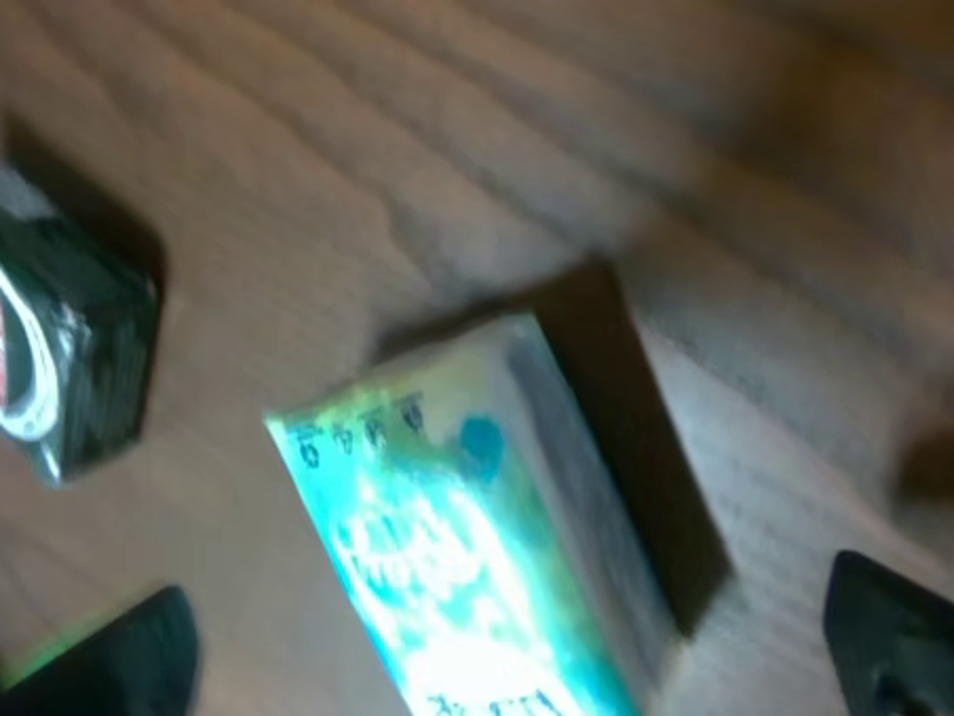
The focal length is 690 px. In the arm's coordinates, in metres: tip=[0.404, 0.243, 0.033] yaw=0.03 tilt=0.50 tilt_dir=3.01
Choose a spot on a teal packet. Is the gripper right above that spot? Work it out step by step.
Teal packet: pixel (444, 461)
Spot straight below the gripper: (536, 572)
Gap right in the picture ≈ -0.016 m
Gap up in the picture ≈ 0.016 m
Picture right, in the arm's axes = (cos(yaw), sin(yaw)) = (cos(0.03), sin(0.03)) = (1.000, 0.030)
Picture up, in the arm's axes = (-sin(yaw), cos(yaw)) = (-0.030, 1.000)
Move = gap right · picture right + gap up · picture up = -0.016 · (1.000, 0.030) + 0.016 · (-0.030, 1.000) = (-0.016, 0.016) m
Target = tip + move = (0.404, 0.243) + (-0.016, 0.016) = (0.388, 0.259) m
Distance to move = √((-0.016)² + 0.016²) = 0.023 m
Lined up (within 0.02 m)? 0.023 ≥ 0.02, so no
